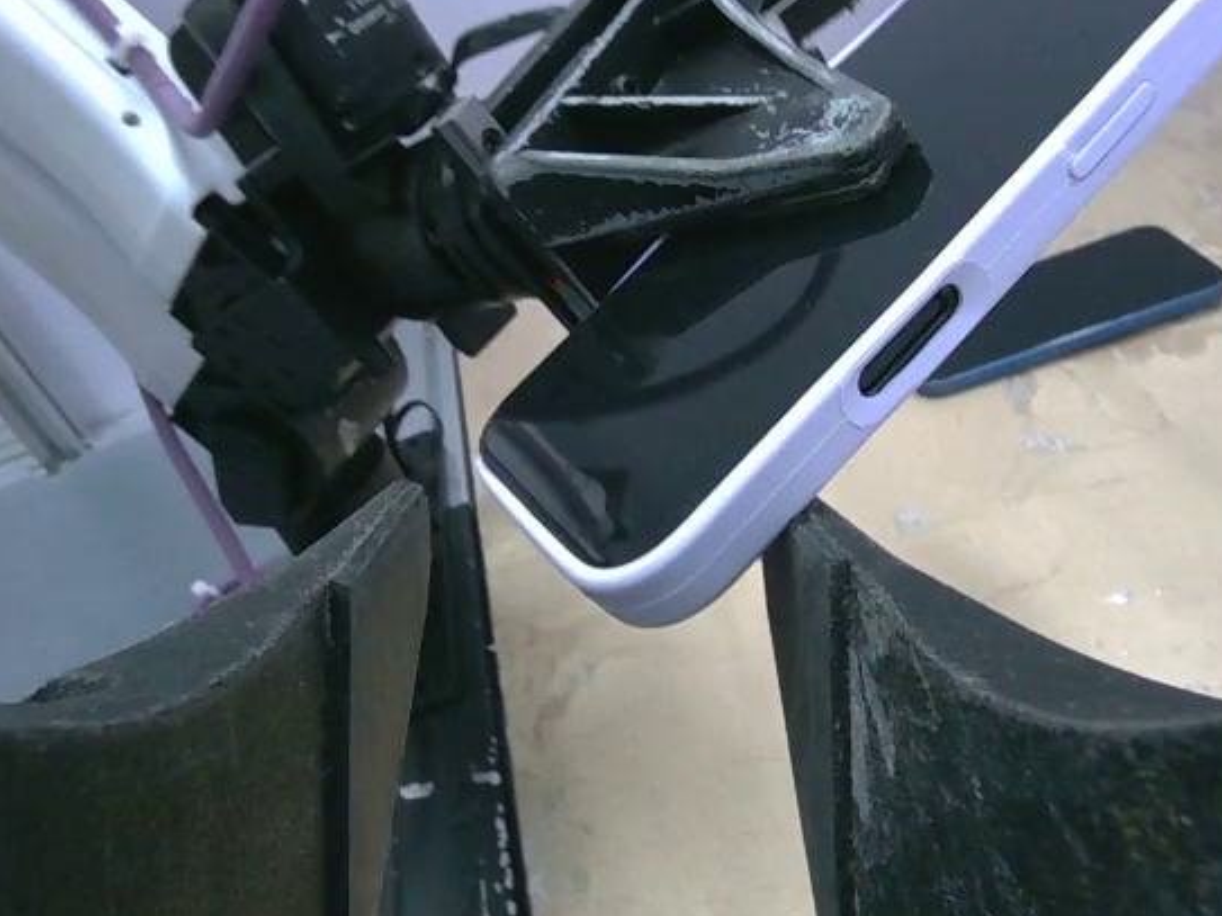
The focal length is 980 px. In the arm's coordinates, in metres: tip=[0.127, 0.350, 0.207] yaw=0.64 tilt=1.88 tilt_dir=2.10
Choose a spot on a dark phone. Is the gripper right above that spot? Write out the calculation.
Dark phone: pixel (617, 442)
Going straight down, the gripper lands at: (595, 500)
Error right in the picture ~ 0.006 m
Error up in the picture ~ 0.003 m
Picture right, in the arm's axes = (cos(yaw), sin(yaw)) = (cos(0.64), sin(0.64)) = (0.802, 0.597)
Picture up, in the arm's axes = (-sin(yaw), cos(yaw)) = (-0.597, 0.802)
Move = error right * picture right + error up * picture up = 0.006 * (0.802, 0.597) + 0.003 * (-0.597, 0.802) = (0.003, 0.006) m
New position = tip + move = (0.127, 0.350) + (0.003, 0.006) = (0.130, 0.356) m
Distance to move = sqrt(0.003**2 + 0.006**2) = 0.007 m
Lined up (within 0.02 m)? 0.007 < 0.02, so yes
